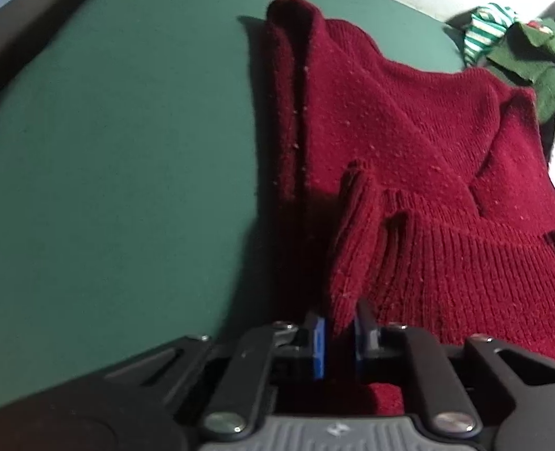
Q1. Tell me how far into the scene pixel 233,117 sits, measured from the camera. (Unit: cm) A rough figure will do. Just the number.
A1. 24

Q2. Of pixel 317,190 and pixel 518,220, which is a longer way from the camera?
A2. pixel 518,220

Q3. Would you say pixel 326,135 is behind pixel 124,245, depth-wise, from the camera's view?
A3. Yes

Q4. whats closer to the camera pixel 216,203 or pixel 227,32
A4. pixel 216,203

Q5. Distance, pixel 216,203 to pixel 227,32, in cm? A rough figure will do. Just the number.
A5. 17

